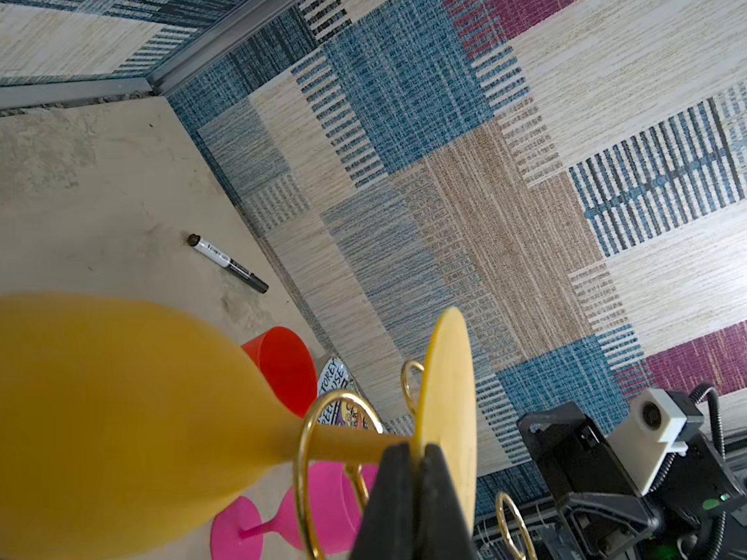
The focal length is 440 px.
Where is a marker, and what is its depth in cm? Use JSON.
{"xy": [197, 242], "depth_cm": 58.6}
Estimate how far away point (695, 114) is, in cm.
63.0
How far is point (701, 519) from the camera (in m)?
0.426
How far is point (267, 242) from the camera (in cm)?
78.8
